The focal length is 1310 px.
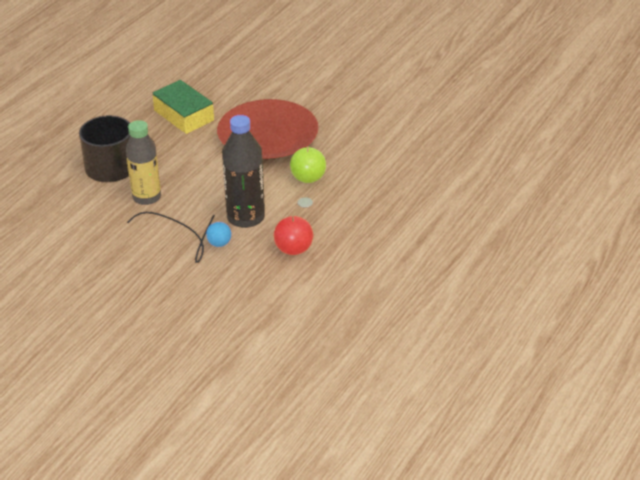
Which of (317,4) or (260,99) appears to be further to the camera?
(317,4)

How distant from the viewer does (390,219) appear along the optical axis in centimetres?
212.9

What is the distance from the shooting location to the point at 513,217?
2.129 metres

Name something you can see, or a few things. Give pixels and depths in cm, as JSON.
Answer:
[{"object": "mug", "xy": [105, 148], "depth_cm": 216.6}, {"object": "sponge", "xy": [183, 106], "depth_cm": 230.9}]

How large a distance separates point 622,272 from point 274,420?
0.609 m

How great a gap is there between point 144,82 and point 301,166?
0.439 metres

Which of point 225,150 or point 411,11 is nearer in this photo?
point 225,150

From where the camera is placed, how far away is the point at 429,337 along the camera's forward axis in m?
1.921

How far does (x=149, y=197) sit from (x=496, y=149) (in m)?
0.604

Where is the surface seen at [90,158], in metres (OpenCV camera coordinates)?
(-0.384, -0.136, 2.188)

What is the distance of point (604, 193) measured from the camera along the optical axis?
217.4 centimetres

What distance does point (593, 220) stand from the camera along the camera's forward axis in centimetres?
212.1

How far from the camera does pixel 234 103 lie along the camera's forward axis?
7.830ft

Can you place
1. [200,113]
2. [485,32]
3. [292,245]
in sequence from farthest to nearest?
[485,32], [200,113], [292,245]

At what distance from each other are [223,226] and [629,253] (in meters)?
0.640

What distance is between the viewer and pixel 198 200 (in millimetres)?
2173

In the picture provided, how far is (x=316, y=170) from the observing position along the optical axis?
7.125 feet

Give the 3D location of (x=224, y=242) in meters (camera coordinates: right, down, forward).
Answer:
(-0.151, 0.004, 2.062)
